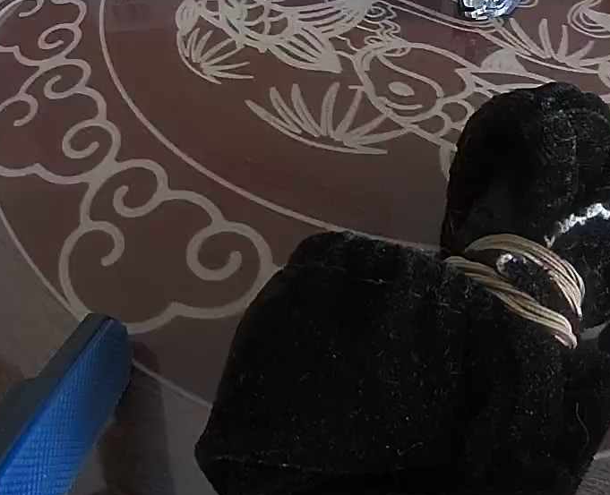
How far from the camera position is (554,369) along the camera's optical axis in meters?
0.07

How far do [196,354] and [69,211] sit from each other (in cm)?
5.4

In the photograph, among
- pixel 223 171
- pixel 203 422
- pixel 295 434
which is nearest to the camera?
pixel 295 434

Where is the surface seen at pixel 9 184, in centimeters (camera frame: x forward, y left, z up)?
(14.4, 8.7, 1.5)

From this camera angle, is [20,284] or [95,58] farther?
[95,58]

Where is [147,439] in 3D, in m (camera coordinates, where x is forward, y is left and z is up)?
(0.110, 0.034, -0.042)

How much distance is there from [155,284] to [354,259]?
60 millimetres

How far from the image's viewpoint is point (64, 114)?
0.15 m

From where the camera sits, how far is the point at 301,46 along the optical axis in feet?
0.52

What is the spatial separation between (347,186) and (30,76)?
0.12 m

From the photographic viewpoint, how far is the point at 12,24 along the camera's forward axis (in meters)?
0.18

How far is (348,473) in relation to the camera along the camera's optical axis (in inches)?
2.88

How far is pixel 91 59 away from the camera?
165 millimetres

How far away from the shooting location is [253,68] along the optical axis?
156mm

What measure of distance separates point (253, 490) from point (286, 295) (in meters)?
0.03

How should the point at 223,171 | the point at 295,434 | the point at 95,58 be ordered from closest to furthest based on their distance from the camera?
the point at 295,434 < the point at 223,171 < the point at 95,58

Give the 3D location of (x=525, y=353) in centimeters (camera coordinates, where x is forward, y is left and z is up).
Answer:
(7.5, -3.1, -1.6)

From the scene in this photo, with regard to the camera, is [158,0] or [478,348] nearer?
[478,348]

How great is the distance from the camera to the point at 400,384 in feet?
0.25

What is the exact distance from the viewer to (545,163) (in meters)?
0.09

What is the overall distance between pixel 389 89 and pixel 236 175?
4.9 centimetres

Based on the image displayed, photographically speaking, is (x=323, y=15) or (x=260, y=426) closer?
(x=260, y=426)

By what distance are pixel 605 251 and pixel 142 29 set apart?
0.506 feet
